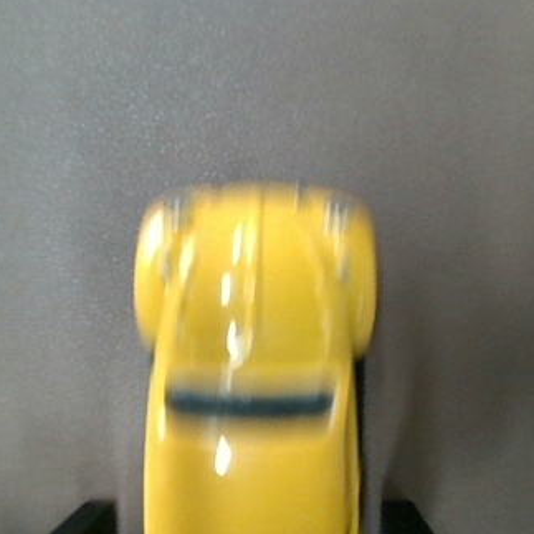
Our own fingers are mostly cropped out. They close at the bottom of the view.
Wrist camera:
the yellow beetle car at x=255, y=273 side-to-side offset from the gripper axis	right 0.2 inches
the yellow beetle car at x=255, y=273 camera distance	4.6 inches
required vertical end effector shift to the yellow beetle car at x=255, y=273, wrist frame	up 2.6 inches
